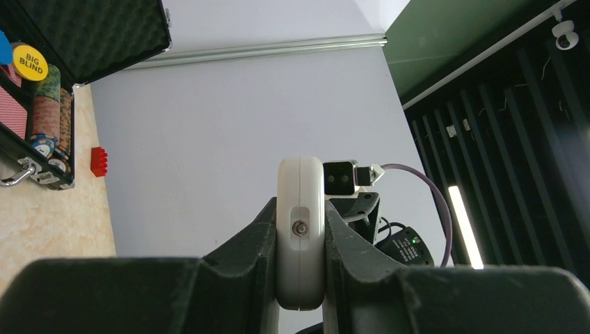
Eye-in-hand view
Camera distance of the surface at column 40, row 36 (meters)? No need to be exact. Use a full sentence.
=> Relative to the camera, the surface at column 40, row 36 sits at a depth of 0.47 meters.
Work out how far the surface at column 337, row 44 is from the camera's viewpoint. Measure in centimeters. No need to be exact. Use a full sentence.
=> The distance from the camera to the surface at column 337, row 44 is 102 centimeters.
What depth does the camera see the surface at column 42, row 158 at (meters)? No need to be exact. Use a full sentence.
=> Looking through the camera, the surface at column 42, row 158 is about 0.41 meters away.
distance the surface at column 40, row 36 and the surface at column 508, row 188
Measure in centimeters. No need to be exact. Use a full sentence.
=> The Euclidean distance from the surface at column 40, row 36 to the surface at column 508, row 188 measures 259 centimeters.
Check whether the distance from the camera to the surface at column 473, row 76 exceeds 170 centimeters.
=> Yes.
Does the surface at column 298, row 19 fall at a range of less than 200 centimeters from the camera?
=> Yes.
